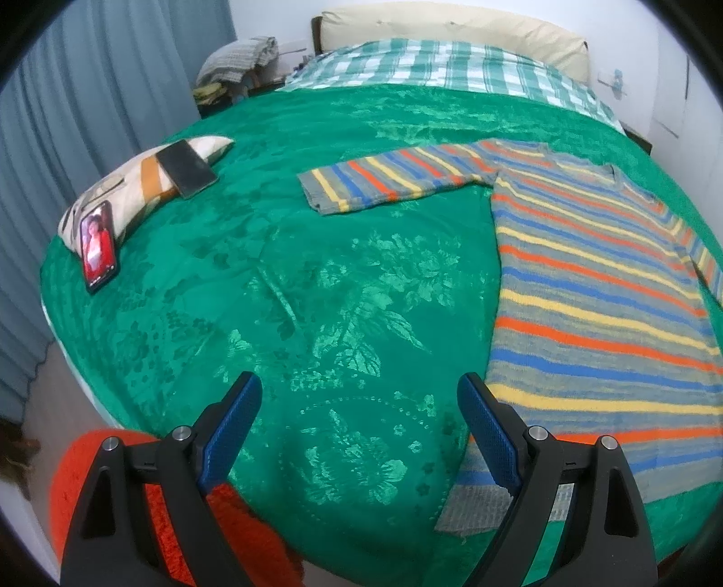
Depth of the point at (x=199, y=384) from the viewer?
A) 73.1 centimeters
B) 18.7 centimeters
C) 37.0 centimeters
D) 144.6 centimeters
B
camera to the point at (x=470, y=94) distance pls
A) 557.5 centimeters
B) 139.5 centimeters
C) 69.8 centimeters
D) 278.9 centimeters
C
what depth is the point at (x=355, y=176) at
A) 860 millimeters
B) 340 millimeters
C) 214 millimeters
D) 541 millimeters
B
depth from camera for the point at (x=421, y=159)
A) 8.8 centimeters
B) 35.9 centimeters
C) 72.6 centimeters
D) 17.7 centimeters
B
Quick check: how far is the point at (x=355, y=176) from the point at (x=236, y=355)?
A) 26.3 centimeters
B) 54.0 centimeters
A
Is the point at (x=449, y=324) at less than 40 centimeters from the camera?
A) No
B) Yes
B
